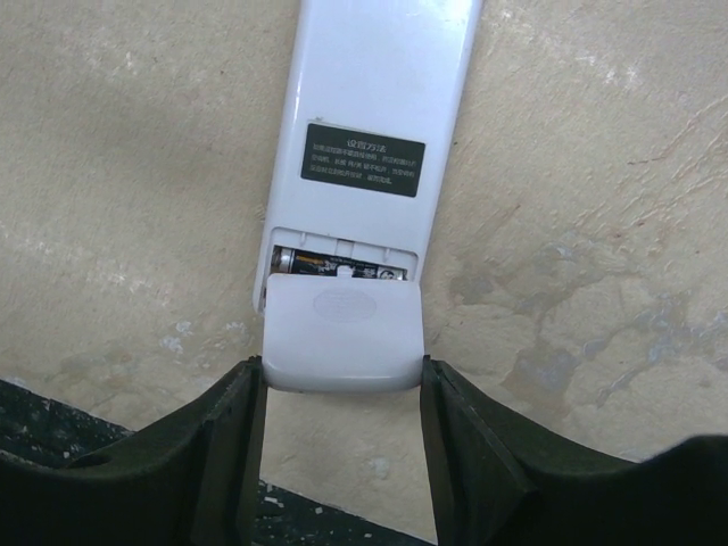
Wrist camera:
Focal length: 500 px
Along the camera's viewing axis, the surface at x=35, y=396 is 18.1 centimetres out.
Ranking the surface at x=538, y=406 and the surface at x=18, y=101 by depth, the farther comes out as the surface at x=538, y=406.
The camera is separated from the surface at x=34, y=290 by 17.3 centimetres.
